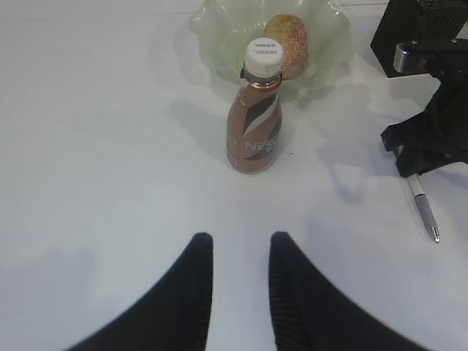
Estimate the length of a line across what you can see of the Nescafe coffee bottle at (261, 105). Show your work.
Actual size ≈ 4.6 cm
Edge pixels: (233, 104), (280, 106)
Size in pixels = √((280 − 233)² + (106 − 104)²) = 47 px
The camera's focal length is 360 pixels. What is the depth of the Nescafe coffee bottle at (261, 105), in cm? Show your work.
Depth = focal length × actual size ÷ size in pixels = 360 × 4.6 ÷ 47 = 35.2 cm
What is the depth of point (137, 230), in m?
0.39
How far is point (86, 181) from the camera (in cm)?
41.4
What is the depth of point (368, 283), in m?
0.36
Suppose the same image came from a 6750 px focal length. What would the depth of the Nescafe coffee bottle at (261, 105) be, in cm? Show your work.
Depth = focal length × actual size ÷ size in pixels = 6750 × 4.6 ÷ 47 = 660.6 cm
